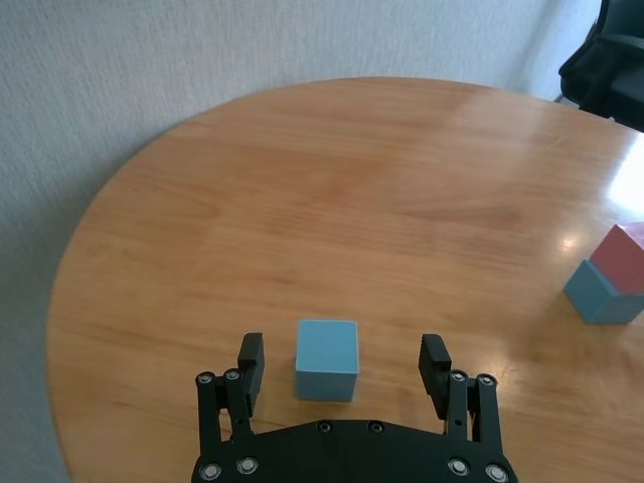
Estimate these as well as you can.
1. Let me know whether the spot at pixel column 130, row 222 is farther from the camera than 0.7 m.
No.
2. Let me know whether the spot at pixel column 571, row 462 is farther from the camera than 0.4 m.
No.
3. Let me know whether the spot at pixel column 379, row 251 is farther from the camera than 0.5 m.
No.
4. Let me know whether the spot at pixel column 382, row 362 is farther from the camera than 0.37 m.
No.
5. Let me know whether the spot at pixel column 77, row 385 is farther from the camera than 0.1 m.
Yes.
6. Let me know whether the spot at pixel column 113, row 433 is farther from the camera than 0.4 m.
No.
